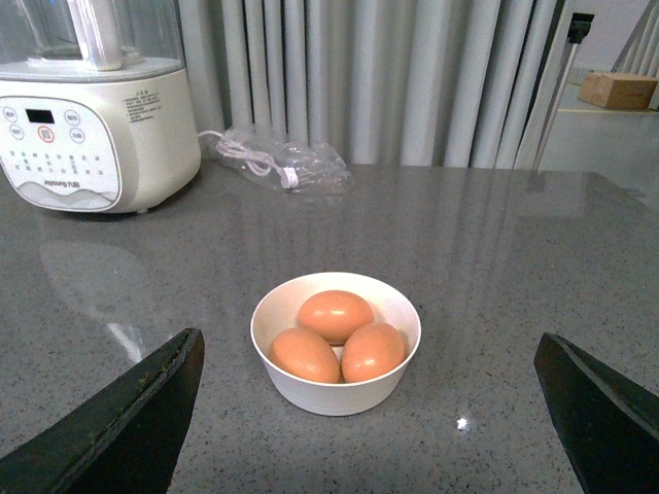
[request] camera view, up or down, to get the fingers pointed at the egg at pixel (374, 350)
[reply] Nudge it down.
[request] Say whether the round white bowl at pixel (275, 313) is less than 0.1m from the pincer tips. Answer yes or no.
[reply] No
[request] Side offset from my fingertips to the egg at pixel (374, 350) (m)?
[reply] Approximately 0.020m right.
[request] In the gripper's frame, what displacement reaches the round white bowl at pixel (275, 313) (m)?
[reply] Shift 0.051m left, 0.129m down and 0.174m forward.
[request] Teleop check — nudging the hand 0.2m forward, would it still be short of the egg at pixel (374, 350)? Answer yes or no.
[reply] No
